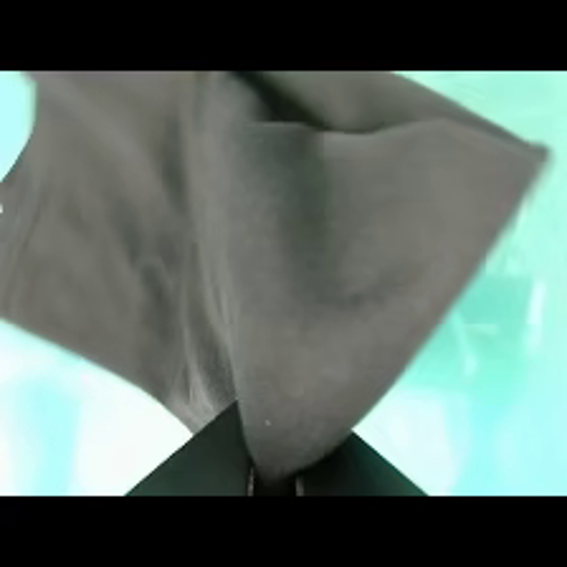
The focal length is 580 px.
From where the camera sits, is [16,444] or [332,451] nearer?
[332,451]

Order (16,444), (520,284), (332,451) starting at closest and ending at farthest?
1. (332,451)
2. (520,284)
3. (16,444)

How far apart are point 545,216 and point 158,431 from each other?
236 millimetres

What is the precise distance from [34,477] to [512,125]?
346mm

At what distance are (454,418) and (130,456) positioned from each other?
7.54 inches

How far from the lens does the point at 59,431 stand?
0.373 metres

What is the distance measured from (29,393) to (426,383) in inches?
9.64

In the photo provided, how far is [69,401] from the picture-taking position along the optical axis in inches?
14.38

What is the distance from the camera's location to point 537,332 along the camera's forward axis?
0.272 metres

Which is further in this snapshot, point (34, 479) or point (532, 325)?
point (34, 479)

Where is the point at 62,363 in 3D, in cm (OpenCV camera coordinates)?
(-11.4, 3.0, 35.9)

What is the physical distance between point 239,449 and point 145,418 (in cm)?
23.8

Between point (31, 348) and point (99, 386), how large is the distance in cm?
5.1

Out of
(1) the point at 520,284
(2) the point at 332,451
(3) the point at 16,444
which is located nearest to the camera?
(2) the point at 332,451

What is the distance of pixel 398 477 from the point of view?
4.45 inches

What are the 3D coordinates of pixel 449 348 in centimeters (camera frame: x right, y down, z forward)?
(10.0, 1.6, 28.5)

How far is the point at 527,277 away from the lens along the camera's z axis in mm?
269

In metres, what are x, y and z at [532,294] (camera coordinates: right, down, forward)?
(0.133, -0.009, 0.269)

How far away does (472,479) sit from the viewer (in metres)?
0.294

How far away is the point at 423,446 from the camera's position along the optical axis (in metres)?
0.299

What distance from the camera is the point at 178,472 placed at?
0.110 m

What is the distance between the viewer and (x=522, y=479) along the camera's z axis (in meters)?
0.286
